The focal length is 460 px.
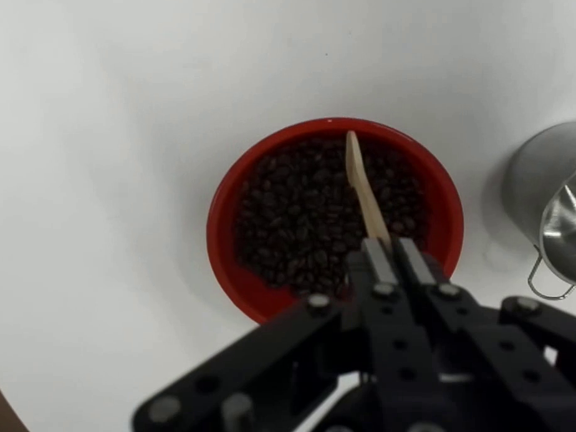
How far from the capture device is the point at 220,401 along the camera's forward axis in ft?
0.281

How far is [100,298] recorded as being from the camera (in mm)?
392

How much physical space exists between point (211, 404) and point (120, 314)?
0.345 meters

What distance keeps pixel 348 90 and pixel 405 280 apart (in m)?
0.192

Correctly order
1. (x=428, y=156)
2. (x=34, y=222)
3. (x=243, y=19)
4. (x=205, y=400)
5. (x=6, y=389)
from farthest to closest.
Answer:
1. (x=6, y=389)
2. (x=34, y=222)
3. (x=243, y=19)
4. (x=428, y=156)
5. (x=205, y=400)

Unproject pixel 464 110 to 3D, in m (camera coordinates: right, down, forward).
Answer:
(0.120, -0.072, 0.307)

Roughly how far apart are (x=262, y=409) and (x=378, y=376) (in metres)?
0.024

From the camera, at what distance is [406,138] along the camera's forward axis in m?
0.259

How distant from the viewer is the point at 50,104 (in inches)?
12.46

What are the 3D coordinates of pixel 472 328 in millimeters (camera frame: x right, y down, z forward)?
(43, 26, 105)

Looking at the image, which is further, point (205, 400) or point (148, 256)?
point (148, 256)

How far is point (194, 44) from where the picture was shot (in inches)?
11.66

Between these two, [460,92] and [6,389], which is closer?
[460,92]

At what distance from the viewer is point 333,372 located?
0.123 meters

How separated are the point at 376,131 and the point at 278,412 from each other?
188 mm

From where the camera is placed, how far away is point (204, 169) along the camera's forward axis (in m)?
0.336

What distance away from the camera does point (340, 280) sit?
0.344m

